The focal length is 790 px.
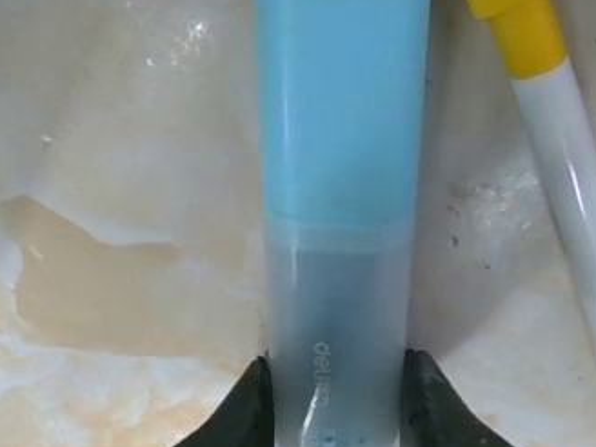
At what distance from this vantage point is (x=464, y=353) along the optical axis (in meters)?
0.147

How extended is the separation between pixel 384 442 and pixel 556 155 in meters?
0.059

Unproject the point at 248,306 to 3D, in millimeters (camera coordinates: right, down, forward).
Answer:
(-9, 15, 145)

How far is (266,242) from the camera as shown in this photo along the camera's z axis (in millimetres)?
126

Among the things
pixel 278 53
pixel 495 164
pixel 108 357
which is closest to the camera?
pixel 278 53

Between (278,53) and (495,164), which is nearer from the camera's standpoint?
(278,53)

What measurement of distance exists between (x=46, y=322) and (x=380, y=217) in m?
0.070

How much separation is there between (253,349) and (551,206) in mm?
61

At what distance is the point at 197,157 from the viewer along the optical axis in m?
0.132

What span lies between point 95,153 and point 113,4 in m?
0.025

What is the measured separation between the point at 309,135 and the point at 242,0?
0.082ft

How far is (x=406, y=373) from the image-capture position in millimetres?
127

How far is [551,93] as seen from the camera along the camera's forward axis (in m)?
0.114

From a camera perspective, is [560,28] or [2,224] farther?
[2,224]

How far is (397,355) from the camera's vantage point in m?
0.132

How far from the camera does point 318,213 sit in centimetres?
11.8

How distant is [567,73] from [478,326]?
0.169 ft

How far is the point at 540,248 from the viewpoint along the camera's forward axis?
0.136 m

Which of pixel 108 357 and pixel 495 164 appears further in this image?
pixel 108 357

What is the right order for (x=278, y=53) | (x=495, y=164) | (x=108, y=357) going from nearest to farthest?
1. (x=278, y=53)
2. (x=495, y=164)
3. (x=108, y=357)

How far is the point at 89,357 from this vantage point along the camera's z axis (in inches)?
5.98

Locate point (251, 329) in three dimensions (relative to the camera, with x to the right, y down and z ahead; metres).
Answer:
(-0.009, 0.020, 0.147)

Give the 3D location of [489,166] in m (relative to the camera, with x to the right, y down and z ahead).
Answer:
(0.032, -0.009, 0.130)
